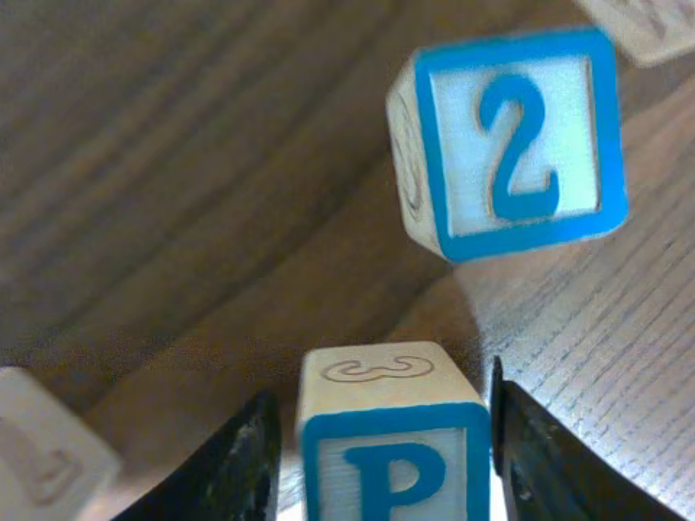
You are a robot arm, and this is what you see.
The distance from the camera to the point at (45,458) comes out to 9 cm.
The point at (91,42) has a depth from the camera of 9 cm.
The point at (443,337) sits 10 cm from the camera.
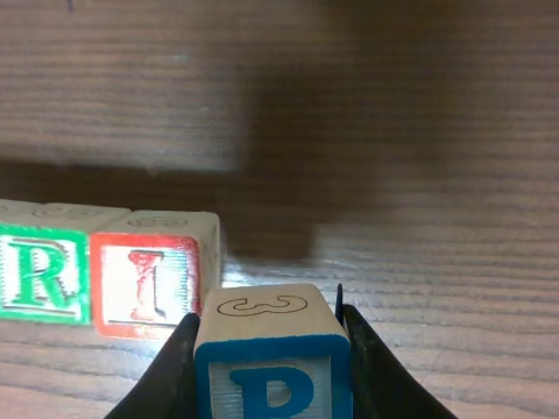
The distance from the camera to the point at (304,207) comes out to 13 cm.
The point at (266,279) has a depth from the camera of 13 cm.
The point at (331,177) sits 12 cm from the camera.
